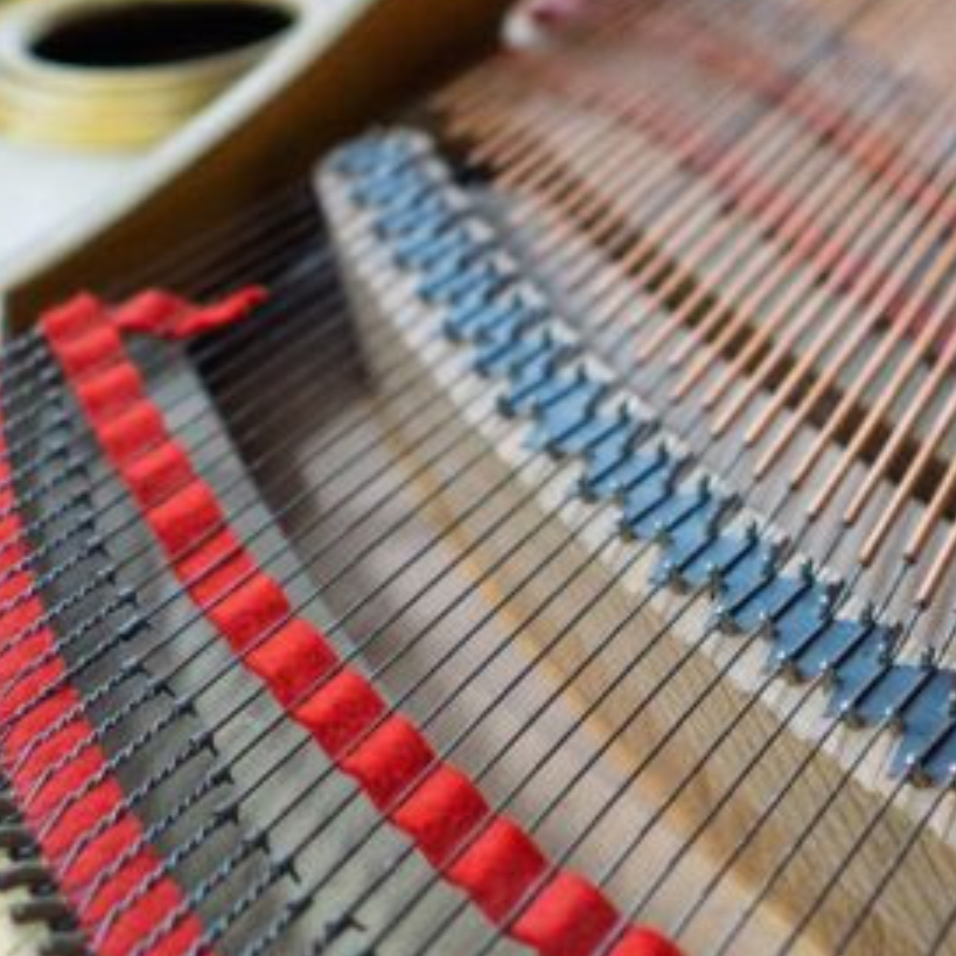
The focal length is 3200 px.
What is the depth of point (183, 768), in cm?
70.7
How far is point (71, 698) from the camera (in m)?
0.718
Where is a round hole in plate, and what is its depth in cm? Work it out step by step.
Location: (159, 33)
Edge pixels: (29, 43), (292, 19)
Size in the image = √((292 − 29)² + (43 − 19)²) = 264 px
Physical size ≈ 9.0 cm
Depth = focal length × physical size / size in the image = 3200 × 9.0 / 264 = 109.1 cm
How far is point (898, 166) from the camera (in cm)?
90.8
